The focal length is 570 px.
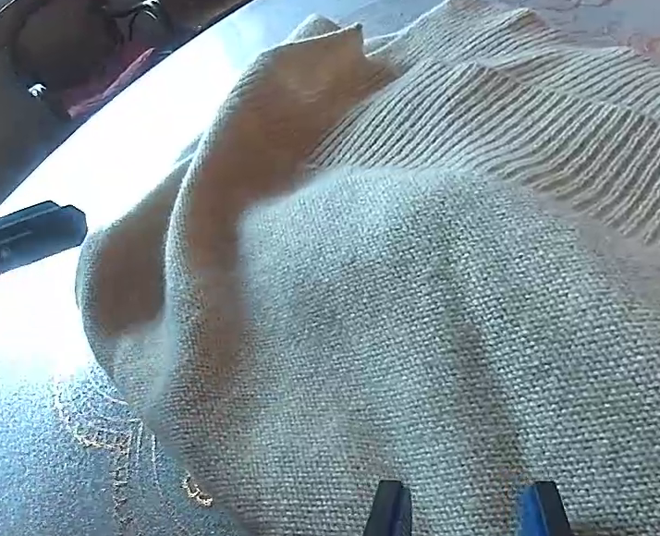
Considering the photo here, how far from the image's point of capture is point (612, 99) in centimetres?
18.9

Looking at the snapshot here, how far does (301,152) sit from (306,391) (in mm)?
121

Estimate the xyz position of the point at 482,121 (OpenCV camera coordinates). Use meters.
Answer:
(0.052, -0.054, 0.197)

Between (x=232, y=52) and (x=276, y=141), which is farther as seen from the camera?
(x=232, y=52)

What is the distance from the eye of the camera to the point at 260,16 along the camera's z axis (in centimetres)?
51.4

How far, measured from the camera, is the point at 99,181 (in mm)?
397

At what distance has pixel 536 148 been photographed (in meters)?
0.18

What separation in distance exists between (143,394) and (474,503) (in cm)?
11.8

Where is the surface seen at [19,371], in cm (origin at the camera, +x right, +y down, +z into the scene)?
(-17.5, 4.9, 28.1)

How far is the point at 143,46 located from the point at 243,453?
7.336 ft

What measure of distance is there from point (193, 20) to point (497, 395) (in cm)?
238.9

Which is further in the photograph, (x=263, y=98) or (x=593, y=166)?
(x=263, y=98)

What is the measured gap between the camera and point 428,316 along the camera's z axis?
13.7 centimetres

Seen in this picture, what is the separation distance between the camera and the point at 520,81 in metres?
0.21

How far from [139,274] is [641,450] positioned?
7.23 inches

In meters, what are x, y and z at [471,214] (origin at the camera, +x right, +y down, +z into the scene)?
(0.037, -0.014, 0.149)

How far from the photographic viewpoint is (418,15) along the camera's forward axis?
1.271ft

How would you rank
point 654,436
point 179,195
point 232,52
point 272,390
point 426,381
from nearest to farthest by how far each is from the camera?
point 654,436, point 426,381, point 272,390, point 179,195, point 232,52

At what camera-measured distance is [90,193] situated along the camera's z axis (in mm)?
391

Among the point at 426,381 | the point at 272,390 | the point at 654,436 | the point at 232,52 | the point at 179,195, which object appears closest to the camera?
the point at 654,436

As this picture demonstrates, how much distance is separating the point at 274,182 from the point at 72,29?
2244 mm

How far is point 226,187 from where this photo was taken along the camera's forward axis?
22.5 centimetres

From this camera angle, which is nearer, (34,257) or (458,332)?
(458,332)
